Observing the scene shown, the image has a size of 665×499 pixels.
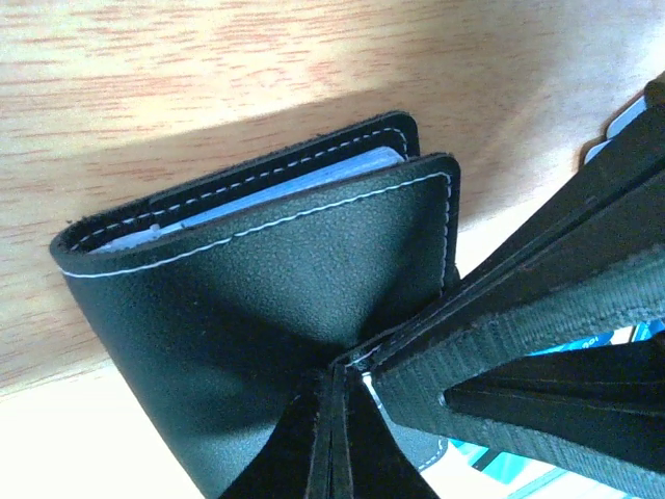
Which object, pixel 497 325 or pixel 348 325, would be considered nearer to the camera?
pixel 497 325

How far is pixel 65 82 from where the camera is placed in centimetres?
6.5

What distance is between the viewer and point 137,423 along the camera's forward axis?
3.96 inches

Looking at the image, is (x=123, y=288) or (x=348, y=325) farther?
(x=348, y=325)

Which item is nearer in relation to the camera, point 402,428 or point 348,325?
point 348,325

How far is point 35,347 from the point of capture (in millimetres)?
82

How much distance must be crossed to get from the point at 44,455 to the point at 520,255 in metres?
0.115

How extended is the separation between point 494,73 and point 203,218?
2.96 inches

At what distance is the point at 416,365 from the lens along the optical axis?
0.258 ft

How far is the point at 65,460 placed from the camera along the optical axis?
9.7 centimetres

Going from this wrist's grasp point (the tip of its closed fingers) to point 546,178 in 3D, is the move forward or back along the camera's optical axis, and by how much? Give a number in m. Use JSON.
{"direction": "forward", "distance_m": 0.024}

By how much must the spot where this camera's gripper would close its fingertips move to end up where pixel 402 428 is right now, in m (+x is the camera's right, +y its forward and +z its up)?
(0.019, 0.015, -0.016)

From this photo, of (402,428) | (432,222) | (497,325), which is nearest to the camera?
(497,325)

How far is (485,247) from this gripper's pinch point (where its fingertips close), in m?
0.064

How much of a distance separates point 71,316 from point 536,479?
9.85 inches

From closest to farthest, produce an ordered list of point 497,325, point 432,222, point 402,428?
point 497,325 → point 432,222 → point 402,428

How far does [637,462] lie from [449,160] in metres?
0.062

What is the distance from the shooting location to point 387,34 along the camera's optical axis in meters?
0.082

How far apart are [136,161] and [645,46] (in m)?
0.135

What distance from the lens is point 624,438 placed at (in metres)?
0.073

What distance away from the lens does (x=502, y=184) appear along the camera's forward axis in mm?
114

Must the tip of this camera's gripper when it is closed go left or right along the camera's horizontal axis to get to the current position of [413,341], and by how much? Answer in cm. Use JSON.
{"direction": "right", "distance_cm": 1.7}

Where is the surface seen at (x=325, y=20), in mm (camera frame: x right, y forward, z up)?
(-1, 76, 43)

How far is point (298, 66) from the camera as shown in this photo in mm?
78

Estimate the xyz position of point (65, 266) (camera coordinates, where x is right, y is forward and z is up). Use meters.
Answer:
(-0.043, 0.066, -0.003)

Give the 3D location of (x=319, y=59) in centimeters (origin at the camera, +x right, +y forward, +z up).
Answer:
(-0.2, 7.9, 3.6)

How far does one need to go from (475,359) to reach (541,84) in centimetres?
7.5
